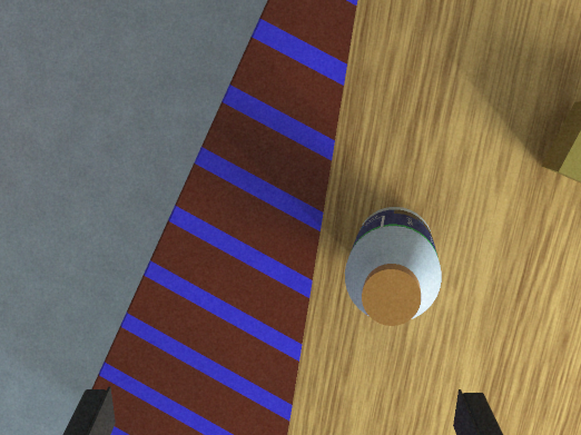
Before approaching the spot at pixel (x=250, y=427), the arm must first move 3.0 centimetres to the left and 22.2 centimetres down.
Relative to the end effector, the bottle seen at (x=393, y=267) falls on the right.
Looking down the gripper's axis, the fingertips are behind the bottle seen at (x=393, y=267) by 14.3 centimetres.
